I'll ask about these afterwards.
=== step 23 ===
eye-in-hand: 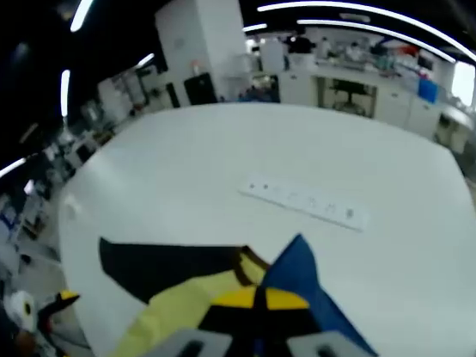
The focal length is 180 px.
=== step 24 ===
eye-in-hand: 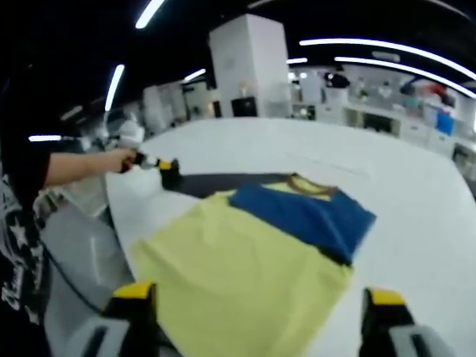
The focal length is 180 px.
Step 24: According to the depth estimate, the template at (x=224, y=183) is 20.0 in from the camera.
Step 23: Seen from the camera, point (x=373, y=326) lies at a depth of 5.7 in.
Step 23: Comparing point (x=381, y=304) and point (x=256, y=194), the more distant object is point (x=256, y=194).
